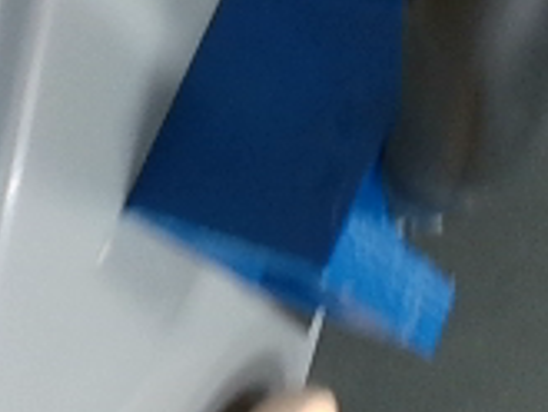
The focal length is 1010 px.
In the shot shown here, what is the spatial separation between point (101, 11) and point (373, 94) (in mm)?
40

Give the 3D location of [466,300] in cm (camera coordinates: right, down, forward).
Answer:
(8.2, 4.0, 44.0)

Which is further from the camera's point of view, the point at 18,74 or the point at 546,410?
the point at 546,410

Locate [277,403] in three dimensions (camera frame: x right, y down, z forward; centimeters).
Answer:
(0.1, 4.6, 24.1)

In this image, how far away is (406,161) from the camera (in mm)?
122

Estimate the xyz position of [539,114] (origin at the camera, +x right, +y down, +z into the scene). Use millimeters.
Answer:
(25, -9, 96)

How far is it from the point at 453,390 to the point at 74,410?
30.1cm

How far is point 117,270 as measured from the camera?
168mm

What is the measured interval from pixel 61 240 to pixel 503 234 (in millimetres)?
310

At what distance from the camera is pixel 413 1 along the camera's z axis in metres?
0.085

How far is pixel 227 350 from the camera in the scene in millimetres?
232

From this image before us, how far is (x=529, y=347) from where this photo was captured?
43.2 cm

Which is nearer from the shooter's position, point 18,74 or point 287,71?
point 18,74

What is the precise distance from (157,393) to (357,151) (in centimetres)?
8.1

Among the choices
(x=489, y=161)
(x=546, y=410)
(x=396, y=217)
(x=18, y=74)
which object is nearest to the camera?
(x=489, y=161)

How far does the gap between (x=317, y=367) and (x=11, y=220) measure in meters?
0.349

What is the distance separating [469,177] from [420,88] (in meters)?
0.017

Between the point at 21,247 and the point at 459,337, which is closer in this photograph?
the point at 21,247

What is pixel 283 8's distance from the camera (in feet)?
0.528

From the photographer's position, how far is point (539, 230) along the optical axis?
1.396 ft

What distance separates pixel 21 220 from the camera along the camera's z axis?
5.45 inches

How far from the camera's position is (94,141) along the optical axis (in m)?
0.148

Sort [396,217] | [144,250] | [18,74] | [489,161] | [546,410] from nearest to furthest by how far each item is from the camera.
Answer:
[489,161], [18,74], [396,217], [144,250], [546,410]
